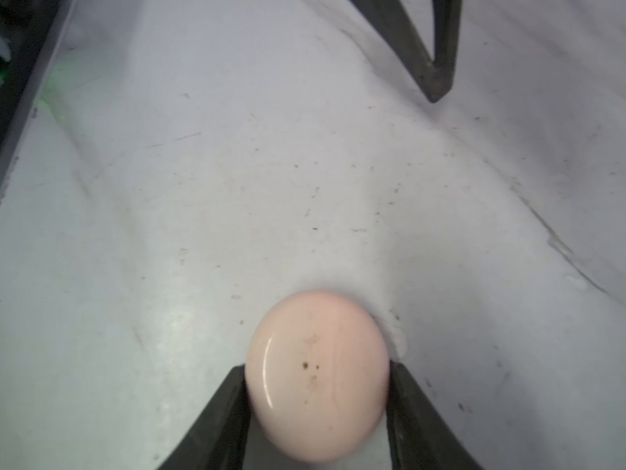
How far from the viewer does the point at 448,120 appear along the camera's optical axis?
0.157m

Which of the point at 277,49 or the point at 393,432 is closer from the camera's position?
the point at 393,432

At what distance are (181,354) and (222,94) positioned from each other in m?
0.133

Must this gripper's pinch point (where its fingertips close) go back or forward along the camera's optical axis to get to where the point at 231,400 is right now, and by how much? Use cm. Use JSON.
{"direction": "back", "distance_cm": 1.9}

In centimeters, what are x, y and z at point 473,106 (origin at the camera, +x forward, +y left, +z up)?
(16.2, -10.0, 7.5)

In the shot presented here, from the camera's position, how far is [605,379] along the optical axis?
10.7cm

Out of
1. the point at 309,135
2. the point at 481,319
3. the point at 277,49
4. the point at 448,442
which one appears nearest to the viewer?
the point at 448,442

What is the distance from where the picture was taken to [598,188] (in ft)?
0.466

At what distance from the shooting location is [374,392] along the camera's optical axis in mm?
83

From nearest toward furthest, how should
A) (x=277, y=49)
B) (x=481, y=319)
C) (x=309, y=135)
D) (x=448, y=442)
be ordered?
(x=448, y=442)
(x=481, y=319)
(x=309, y=135)
(x=277, y=49)

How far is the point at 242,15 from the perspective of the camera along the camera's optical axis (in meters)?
0.187

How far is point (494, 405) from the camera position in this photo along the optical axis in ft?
0.337

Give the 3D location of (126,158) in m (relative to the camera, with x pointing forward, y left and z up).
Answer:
(0.138, 0.098, 0.037)

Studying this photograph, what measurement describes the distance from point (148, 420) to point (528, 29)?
319 millimetres

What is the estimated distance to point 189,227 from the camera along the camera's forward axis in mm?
125

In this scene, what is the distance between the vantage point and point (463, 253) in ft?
0.411

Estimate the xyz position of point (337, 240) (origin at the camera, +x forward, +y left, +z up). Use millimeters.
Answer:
(126, -11, -2)

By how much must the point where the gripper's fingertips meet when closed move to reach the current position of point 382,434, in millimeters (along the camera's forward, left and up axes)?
(2, -24, -19)

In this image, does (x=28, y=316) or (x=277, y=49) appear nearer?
(x=28, y=316)

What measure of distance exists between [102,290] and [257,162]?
0.288 feet

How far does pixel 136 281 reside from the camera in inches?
4.52

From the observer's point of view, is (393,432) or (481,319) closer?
(393,432)

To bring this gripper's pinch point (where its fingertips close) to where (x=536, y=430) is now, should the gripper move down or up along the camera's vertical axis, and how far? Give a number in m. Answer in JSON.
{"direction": "down", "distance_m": 0.020}

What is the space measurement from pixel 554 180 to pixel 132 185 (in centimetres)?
22.4

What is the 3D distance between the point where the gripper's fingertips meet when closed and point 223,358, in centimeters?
3.8

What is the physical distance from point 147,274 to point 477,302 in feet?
0.480

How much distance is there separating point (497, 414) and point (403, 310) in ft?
0.157
